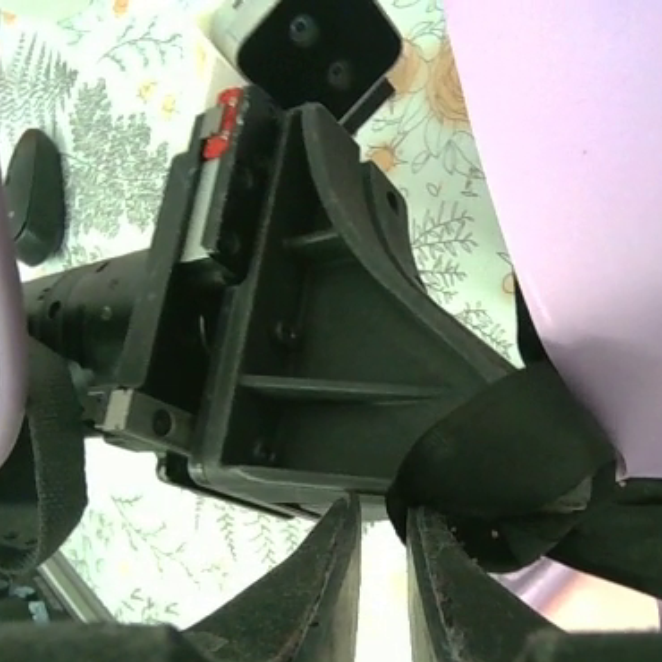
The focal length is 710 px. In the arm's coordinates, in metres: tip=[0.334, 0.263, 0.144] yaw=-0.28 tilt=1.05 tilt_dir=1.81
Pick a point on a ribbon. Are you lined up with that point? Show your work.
Ribbon: pixel (514, 466)
Where the gripper would land if it went straight down: (627, 477)
Error right in the image ≈ 0.025 m (measured in the arm's xy plane; from this camera angle, the point appears left of the landing spot)
Error up in the image ≈ 0.011 m
Image right, in the arm's axes = (cos(yaw), sin(yaw)) = (cos(-0.28), sin(-0.28)) = (0.961, -0.276)
Image up, in the arm's axes = (-sin(yaw), cos(yaw)) = (0.276, 0.961)
Move = error right × image right + error up × image up = 0.025 × (0.961, -0.276) + 0.011 × (0.276, 0.961) = (0.027, 0.004) m
Target = tip + move = (0.334, 0.263) + (0.027, 0.004) = (0.361, 0.267) m
Length of the move = √(0.027² + 0.004²) = 0.027 m
Lined up (within 0.02 m)? 0.027 ≥ 0.02, so no
